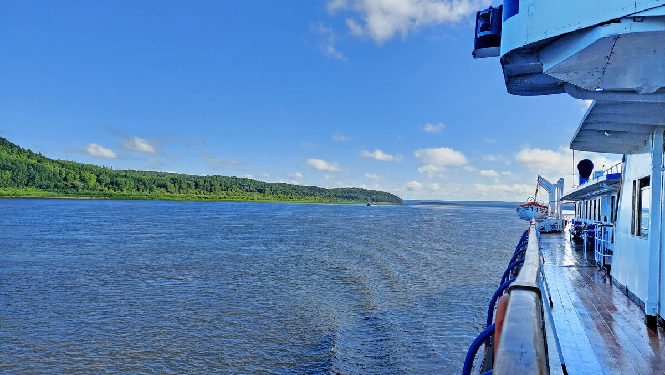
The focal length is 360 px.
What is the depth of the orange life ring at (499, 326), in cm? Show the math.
Edges: (508, 294), (494, 354)
Real span ≈ 24.4 cm
Apparent span = √((508 − 494)² + (354 − 294)²) = 62 px
Distance = focal length × real span / apparent span = 360 × 24.4 / 62 = 141.7 cm
